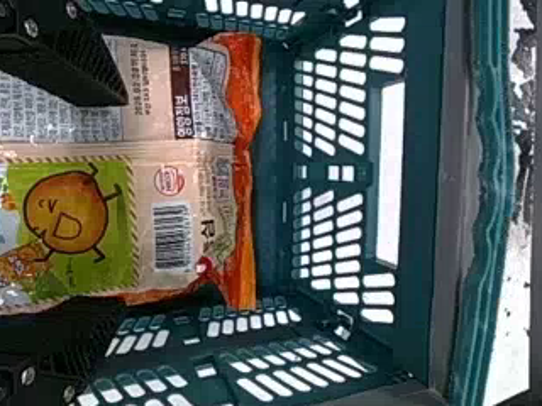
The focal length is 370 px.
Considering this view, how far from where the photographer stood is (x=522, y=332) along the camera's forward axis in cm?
168.8

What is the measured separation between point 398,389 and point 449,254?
60 mm

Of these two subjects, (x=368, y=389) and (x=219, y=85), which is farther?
(x=219, y=85)

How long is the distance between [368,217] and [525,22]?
1781 mm

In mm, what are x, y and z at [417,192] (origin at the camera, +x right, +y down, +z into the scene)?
(63, -5, 160)

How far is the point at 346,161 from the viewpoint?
21.1 cm

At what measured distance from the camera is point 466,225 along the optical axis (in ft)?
0.462

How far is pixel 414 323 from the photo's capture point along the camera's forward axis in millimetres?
162

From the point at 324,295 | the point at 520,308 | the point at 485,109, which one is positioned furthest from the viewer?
the point at 520,308

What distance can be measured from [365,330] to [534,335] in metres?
2.013

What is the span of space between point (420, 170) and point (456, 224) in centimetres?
2.8

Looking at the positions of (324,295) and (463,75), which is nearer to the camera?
(463,75)

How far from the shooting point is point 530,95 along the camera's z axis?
1.550 meters

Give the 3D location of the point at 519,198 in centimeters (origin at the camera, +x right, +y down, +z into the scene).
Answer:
(105.3, -1.8, 158.3)

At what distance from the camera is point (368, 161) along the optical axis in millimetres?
194

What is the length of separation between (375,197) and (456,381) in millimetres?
90

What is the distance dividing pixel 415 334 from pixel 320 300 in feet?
0.263

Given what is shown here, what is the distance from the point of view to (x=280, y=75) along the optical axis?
26.4cm

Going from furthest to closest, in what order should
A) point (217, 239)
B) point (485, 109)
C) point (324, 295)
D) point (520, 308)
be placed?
1. point (520, 308)
2. point (324, 295)
3. point (217, 239)
4. point (485, 109)

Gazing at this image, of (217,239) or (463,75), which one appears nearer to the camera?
(463,75)

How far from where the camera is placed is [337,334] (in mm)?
202

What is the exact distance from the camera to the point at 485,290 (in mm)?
137

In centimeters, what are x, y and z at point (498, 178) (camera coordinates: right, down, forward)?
(8.3, -0.9, 13.5)
